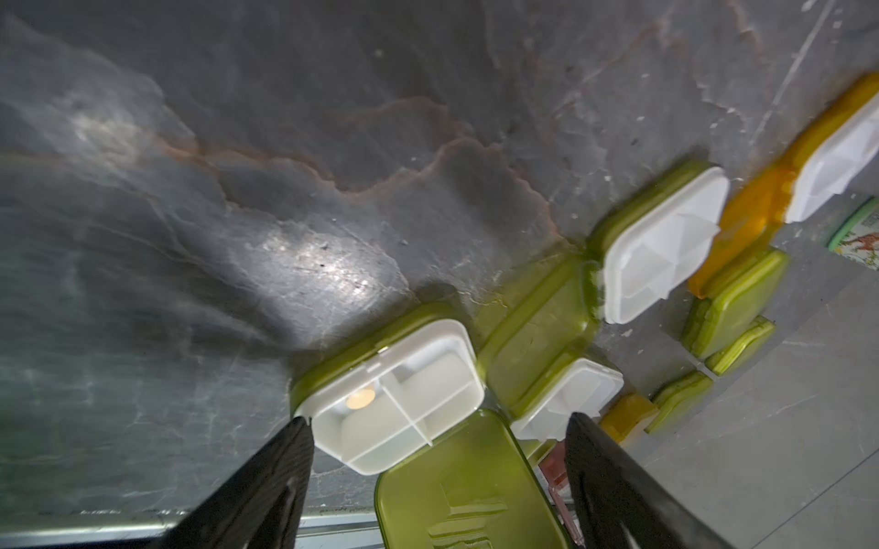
need to line up on the cross-marked lid @ (462, 496), how much each way
(in m) Digits only. Use signs: + is left and up.
(-0.010, -0.058)

find the forward offset of the cross-marked lid @ (462, 496) from the fingertips along the gripper's axis
(in m) Digits only.
0.014

